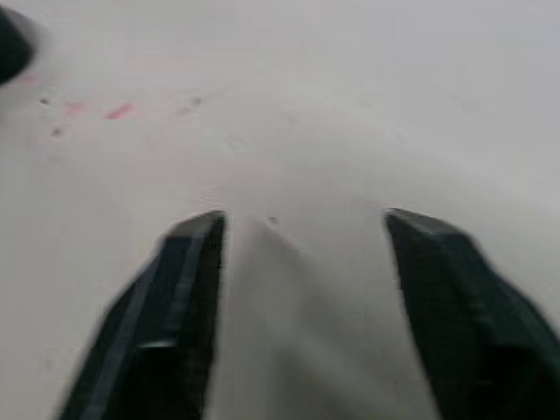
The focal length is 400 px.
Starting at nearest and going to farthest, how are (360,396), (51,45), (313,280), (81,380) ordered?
(81,380)
(360,396)
(313,280)
(51,45)

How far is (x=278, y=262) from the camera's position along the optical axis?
0.12 meters

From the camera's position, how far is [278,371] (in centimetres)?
9.6

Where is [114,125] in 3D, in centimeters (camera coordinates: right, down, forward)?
(-6.6, -3.4, 15.6)

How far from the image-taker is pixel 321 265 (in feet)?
0.37

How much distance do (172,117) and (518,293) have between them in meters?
0.13

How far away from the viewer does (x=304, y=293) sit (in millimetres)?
109

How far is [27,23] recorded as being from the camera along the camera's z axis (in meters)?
0.21

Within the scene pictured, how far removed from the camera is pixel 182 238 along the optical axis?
0.08 meters

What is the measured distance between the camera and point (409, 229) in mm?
95

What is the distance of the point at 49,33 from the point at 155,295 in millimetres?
202

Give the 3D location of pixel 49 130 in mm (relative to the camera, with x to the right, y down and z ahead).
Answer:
(-92, -32, 156)

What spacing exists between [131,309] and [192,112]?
0.11 m

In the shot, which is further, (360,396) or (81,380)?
(360,396)

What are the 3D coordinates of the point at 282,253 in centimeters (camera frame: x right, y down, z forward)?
(0.1, 1.2, 11.7)

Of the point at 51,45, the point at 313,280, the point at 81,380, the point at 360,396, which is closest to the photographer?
the point at 81,380

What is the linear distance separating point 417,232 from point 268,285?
4.3 cm

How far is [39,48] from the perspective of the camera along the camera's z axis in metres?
0.20

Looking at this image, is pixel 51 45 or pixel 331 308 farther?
pixel 51 45

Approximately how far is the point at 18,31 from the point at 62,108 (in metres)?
0.06

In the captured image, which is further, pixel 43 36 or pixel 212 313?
pixel 43 36

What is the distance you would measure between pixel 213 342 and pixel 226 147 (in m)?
0.08

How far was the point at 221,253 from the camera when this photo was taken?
0.356ft
